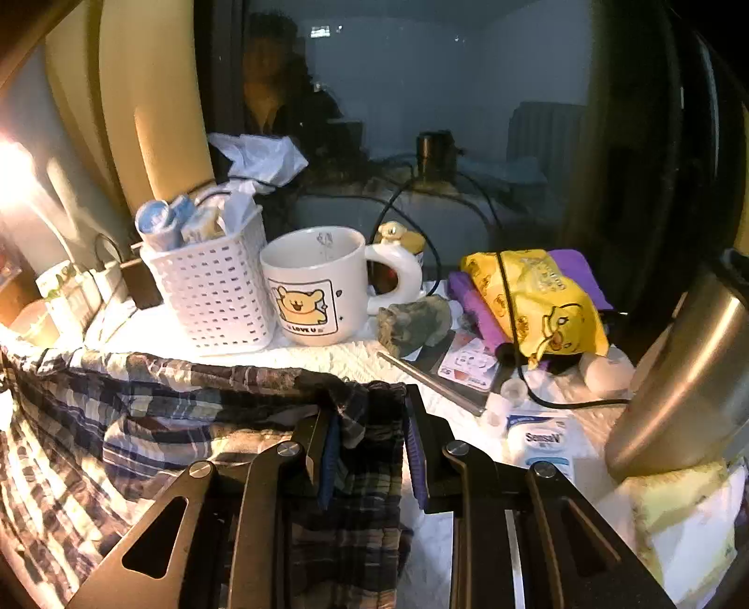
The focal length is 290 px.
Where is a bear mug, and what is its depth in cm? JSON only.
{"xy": [318, 285], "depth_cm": 22.3}
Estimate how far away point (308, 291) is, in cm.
22.4
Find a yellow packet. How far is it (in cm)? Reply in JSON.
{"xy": [538, 300], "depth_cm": 19.4}
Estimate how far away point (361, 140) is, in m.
0.28
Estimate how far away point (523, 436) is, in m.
0.16
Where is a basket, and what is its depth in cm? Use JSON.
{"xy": [210, 291], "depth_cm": 21.1}
